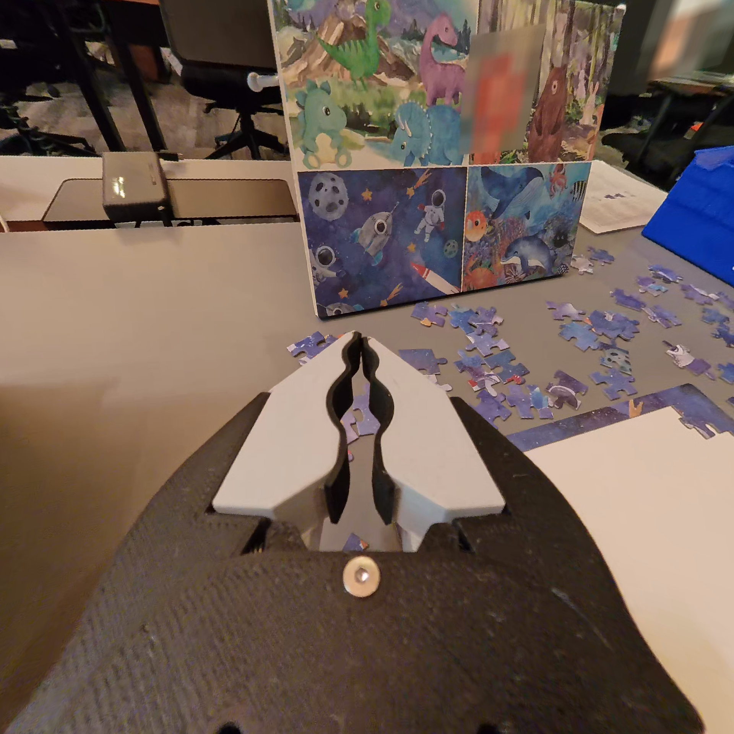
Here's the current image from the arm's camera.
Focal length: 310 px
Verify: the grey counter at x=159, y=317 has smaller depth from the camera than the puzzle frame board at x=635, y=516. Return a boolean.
false
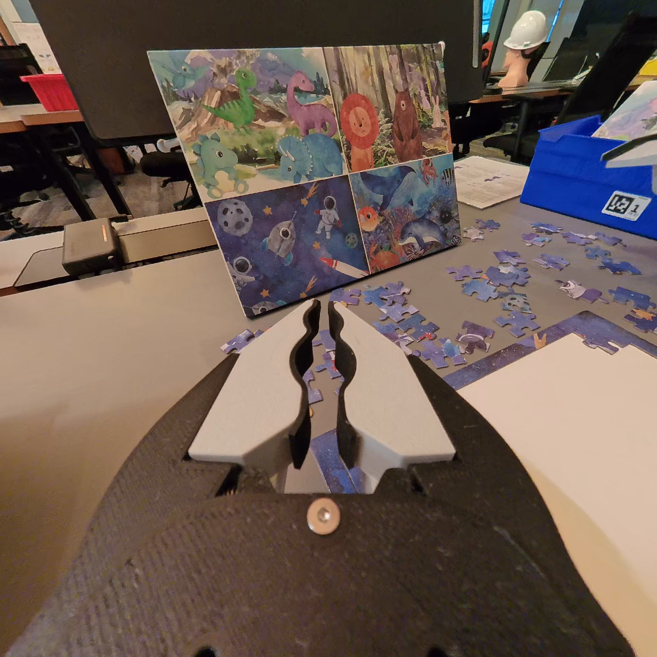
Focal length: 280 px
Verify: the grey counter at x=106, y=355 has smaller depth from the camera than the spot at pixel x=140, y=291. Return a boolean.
true
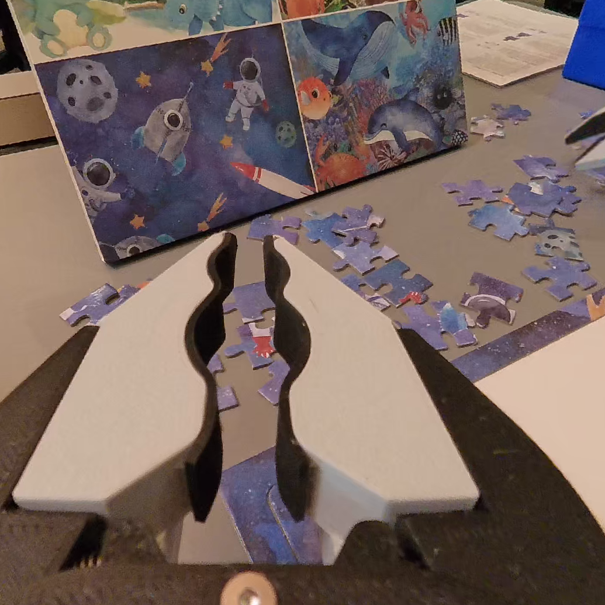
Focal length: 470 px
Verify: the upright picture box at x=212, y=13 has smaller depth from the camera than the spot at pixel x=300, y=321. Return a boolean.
false
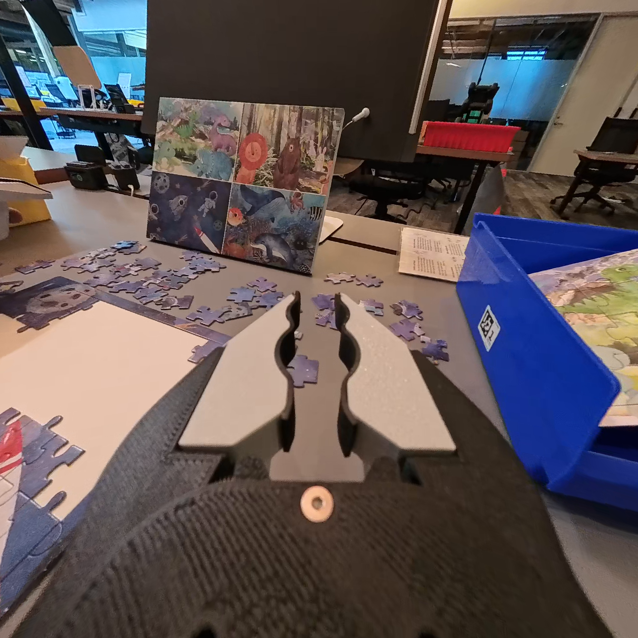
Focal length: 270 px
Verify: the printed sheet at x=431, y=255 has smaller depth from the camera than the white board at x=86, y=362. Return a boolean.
false
